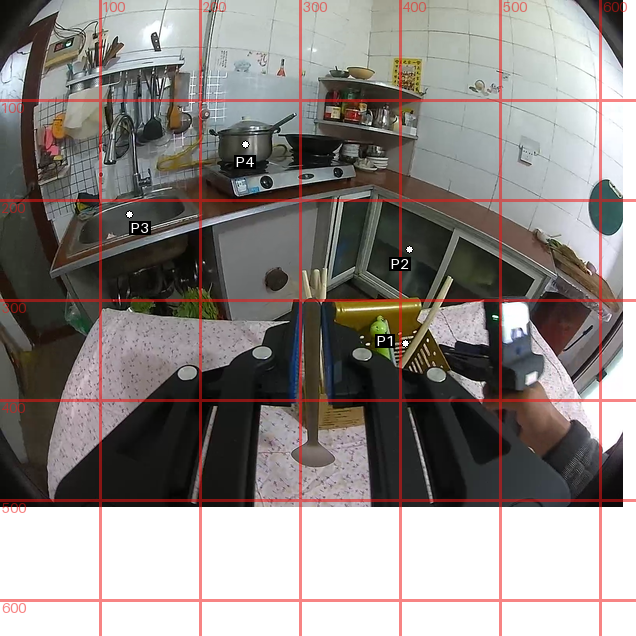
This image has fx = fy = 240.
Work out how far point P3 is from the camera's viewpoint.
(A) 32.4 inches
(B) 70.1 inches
A
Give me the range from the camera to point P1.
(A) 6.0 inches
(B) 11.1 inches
B
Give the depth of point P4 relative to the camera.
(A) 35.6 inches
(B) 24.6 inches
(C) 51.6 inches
A
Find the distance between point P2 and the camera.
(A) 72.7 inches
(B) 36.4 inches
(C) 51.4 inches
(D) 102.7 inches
C
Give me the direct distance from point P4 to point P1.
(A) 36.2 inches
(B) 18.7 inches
A
